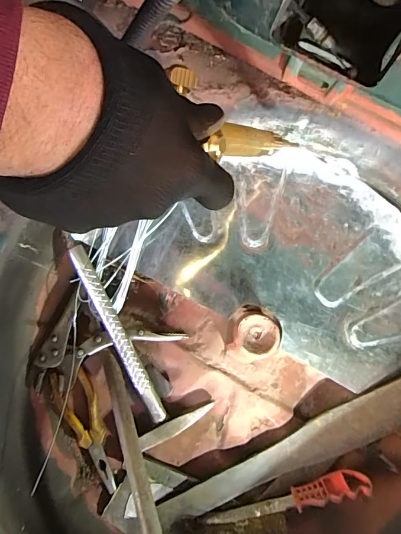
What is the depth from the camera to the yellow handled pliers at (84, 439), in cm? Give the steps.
Edge pixels: (53, 373), (113, 493)
Real size across the line of sight ≈ 17.7 cm
Size in the image = √((113 − 53)² + (493 − 373)²) = 134 px
Focal length ≈ 390 px
Distance from the camera = focal length × real size ÷ size in the image = 390 × 17.7 ÷ 134 = 51.5 cm
